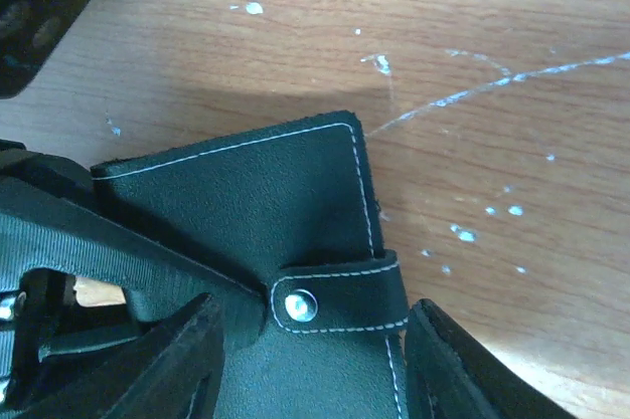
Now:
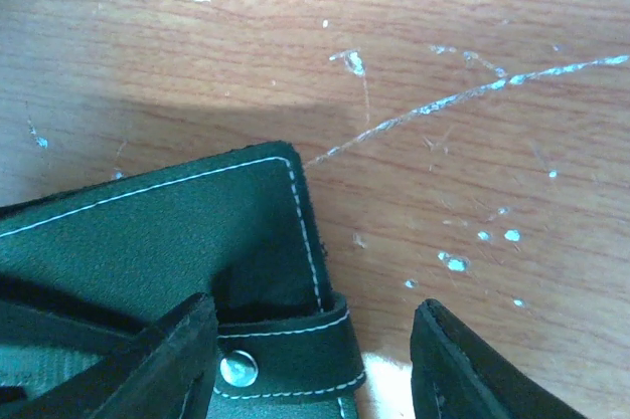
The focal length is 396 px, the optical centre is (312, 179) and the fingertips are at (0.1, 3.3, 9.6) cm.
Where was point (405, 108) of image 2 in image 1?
[424, 101]
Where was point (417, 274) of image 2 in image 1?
[432, 244]
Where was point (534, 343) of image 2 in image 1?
[535, 306]
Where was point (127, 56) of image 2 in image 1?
[191, 59]
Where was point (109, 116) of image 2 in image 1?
[172, 108]
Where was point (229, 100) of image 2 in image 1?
[275, 95]
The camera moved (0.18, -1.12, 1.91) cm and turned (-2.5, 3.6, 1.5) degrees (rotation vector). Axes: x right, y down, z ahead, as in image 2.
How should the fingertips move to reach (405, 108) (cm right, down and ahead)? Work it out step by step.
Match in image 1: (424, 101)
Lens distortion: small
Without the rotation = (424, 101) rotated by (2.5, -3.6, -1.5) degrees = (396, 82)
Shift in y = 82 - 108 = -26 px
Pixels from centre = 82 - 179 = -97 px
Depth = (focal length * move down - pixels from centre * move ahead) / shift = (396 * (-1.12) - (-97) * 1.91) / (-26) = (-443.52 - (-185.27)) / (-26) = -258.25 / (-26) = 9.9 cm
Right of the camera = (x - centre x) * depth / focal length = (405 - 312) * 9.9 / 396 = 2.3 cm
Down from the camera = (y - centre y) * depth / focal length = (108 - 179) * 9.9 / 396 = -1.8 cm
From the fingertips = (right, down, depth) - fingertips = (2.3, -1.8, 9.9) - (0.1, 3.3, 9.6) = (2.2, -5.1, 0.3) cm
Would the fingertips close on that exact spot? no
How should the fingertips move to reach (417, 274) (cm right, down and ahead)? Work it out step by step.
Match in image 1: (432, 244)
Lens distortion: small
Without the rotation = (432, 244) rotated by (2.5, -3.6, -1.5) degrees = (406, 223)
Shift in y = 223 - 274 = -51 px
Pixels from centre = 223 - 179 = 44 px
Depth = (focal length * move down - pixels from centre * move ahead) / shift = (396 * (-1.12) - 44 * 1.91) / (-51) = (-443.52 - 84.04) / (-51) = -527.56 / (-51) = 10.3 cm
Right of the camera = (x - centre x) * depth / focal length = (417 - 312) * 10.3 / 396 = 2.7 cm
Down from the camera = (y - centre y) * depth / focal length = (274 - 179) * 10.3 / 396 = 2.5 cm
From the fingertips = (right, down, depth) - fingertips = (2.7, 2.5, 10.3) - (0.1, 3.3, 9.6) = (2.6, -0.8, 0.7) cm
Would the fingertips close on that exact spot? maybe
